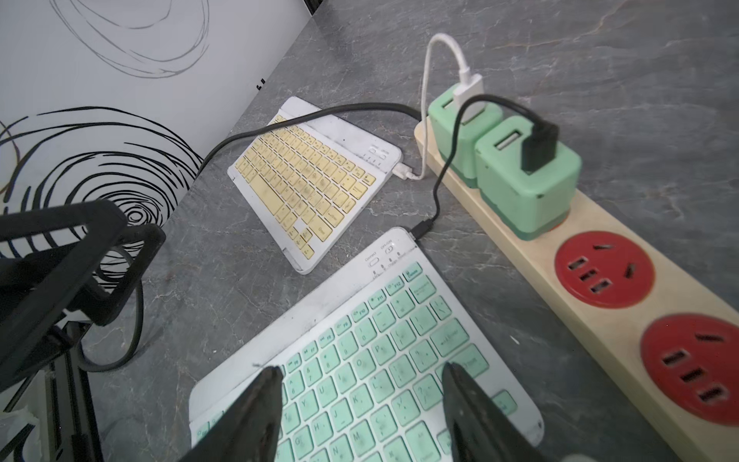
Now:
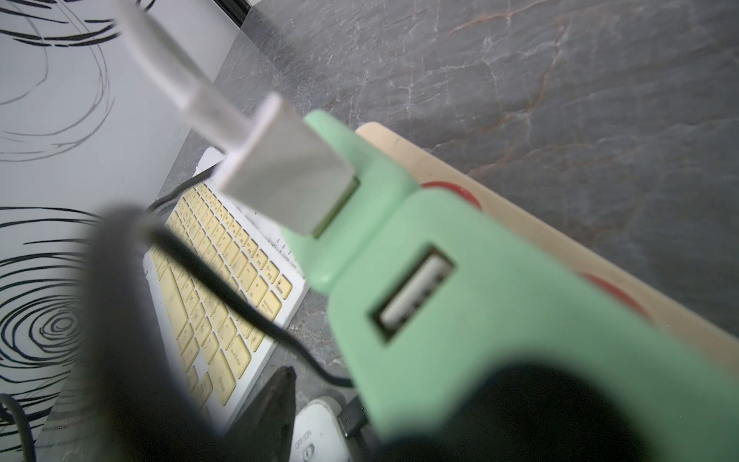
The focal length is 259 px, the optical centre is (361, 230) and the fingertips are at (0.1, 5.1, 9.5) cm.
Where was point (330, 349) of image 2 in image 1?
[401, 208]
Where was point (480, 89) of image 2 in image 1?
[506, 83]
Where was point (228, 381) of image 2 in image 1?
[327, 229]
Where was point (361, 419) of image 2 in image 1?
[424, 232]
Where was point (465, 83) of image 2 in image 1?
[498, 79]
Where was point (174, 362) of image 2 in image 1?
[273, 227]
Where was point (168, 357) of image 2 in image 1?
[265, 225]
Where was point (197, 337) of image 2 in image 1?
[294, 211]
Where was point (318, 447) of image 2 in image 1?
[396, 246]
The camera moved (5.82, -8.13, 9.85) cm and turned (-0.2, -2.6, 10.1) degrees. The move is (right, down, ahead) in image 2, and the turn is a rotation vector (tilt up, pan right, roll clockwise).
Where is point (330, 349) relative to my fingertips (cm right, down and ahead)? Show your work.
Same point in image 1: (401, 208)
Lens distortion: small
Corrected for the turn = (401, 208) rotated by (0.2, 2.6, -10.1) degrees = (408, 199)
Disparity in y = 199 - 349 = -150 px
Pixels from centre = 199 - 230 = -31 px
Depth = (focal length * move down - pixels from centre * move ahead) / disparity = (259 * (-8.13) - (-31) * 9.85) / (-150) = (-2105.67 - (-305.35)) / (-150) = -1800.32 / (-150) = 12.0 cm
Right of the camera: about -1.4 cm
Down from the camera: about 5.2 cm
Offset = (right, down, depth) - fingertips = (-1.4, 5.2, 12.0) - (0.1, 5.1, 9.5) = (-1.5, 0.1, 2.5) cm
Between the fingers? no
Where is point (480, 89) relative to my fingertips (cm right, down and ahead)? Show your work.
Same point in image 1: (506, 83)
Lens distortion: small, but non-square pixels can throw off triangulation
Depth: about 13.0 cm
Right of the camera: about 6.0 cm
Down from the camera: about -6.6 cm
Offset = (right, down, depth) - fingertips = (6.0, -6.6, 13.0) - (0.1, 5.1, 9.5) = (5.9, -11.7, 3.5) cm
Between the fingers? no
